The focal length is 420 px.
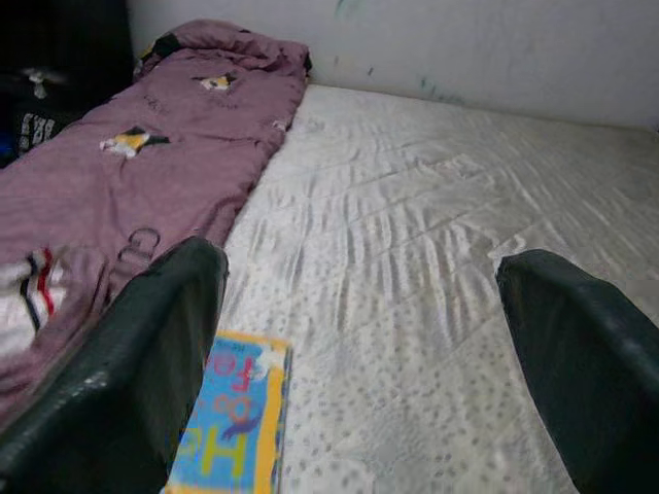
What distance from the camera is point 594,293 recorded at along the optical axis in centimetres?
7.2

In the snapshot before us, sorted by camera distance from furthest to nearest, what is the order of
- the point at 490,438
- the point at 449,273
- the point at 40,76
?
1. the point at 40,76
2. the point at 449,273
3. the point at 490,438

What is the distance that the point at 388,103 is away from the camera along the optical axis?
52.26 inches

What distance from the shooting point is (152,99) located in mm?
1009

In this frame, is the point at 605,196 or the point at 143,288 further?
the point at 605,196

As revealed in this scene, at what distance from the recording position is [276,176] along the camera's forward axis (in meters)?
0.834

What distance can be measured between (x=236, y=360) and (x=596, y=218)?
2.622 feet

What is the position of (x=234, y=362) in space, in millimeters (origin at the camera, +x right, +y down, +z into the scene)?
(-102, 128, 451)

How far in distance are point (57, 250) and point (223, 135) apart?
1.677ft

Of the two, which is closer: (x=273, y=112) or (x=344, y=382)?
(x=344, y=382)

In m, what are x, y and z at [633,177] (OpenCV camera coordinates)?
(0.796, -0.173, 1.099)

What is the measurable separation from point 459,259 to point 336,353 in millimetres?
293

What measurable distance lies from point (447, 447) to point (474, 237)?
41.5 centimetres

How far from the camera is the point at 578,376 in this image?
72mm

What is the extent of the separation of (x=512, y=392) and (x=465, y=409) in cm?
6.6

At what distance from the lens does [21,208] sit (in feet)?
2.012

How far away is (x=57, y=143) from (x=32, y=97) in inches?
18.42

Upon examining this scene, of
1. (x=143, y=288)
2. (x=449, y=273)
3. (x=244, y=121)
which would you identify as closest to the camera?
(x=143, y=288)

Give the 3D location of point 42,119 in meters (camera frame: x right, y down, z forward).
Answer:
(-0.738, -0.319, 1.082)

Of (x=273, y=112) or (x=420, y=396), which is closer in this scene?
(x=420, y=396)

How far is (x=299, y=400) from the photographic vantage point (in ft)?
1.435

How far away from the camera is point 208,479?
0.351 meters

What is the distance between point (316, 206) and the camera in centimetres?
76.1
